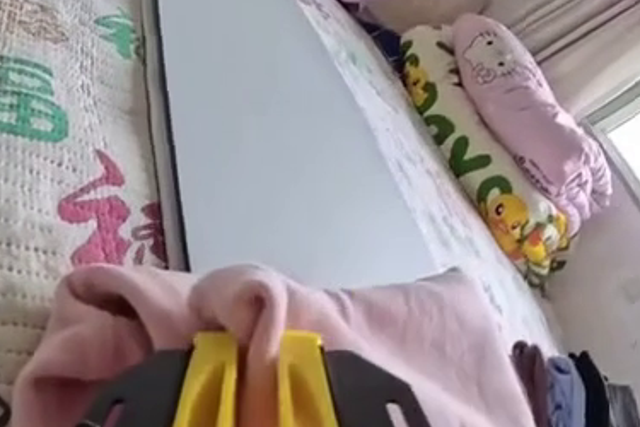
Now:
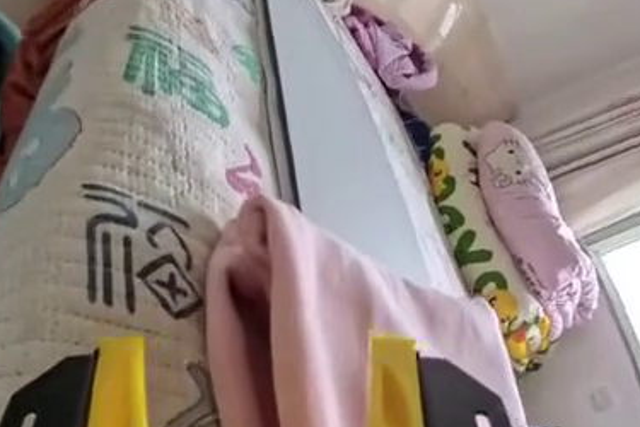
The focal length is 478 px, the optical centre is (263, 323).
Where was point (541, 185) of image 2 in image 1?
[529, 72]
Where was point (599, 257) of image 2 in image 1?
[606, 136]
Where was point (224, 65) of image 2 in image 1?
[76, 53]
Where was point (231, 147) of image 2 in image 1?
[70, 165]
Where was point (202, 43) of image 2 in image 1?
[43, 37]
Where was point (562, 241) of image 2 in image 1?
[562, 130]
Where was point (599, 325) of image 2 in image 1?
[619, 210]
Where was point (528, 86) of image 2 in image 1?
out of view
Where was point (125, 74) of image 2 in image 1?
out of view
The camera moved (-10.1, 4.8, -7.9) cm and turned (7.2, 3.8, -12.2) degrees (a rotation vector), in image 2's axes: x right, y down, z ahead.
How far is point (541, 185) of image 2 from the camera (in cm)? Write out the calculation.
In image 1: (529, 72)
Lens distortion: too large to triangulate
Estimated depth ≈ 178.9 cm
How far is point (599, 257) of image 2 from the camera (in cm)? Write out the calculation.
In image 1: (606, 136)
Lens distortion: too large to triangulate
Estimated depth ≈ 229.3 cm
